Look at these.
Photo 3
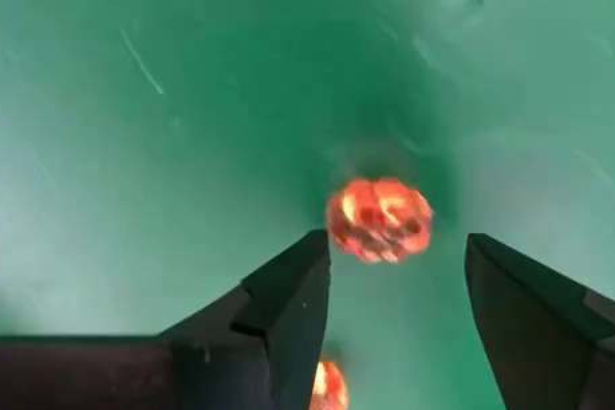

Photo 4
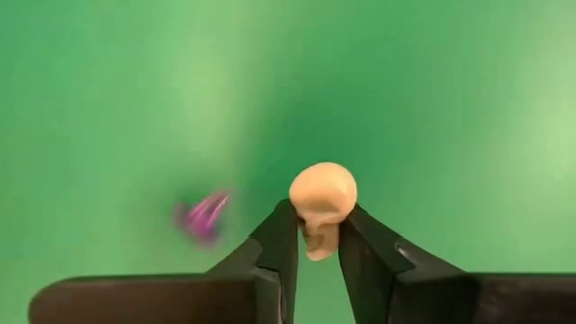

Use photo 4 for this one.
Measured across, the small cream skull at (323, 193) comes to 0.7 inches.
